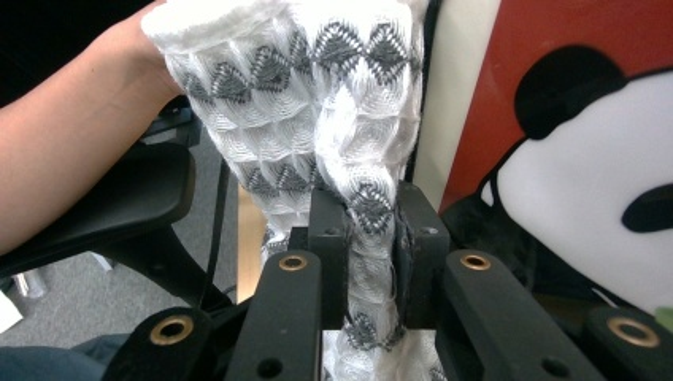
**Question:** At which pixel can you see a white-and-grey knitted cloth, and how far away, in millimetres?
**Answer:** (318, 102), 87 mm

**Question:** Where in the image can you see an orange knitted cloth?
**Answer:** Not in the image.

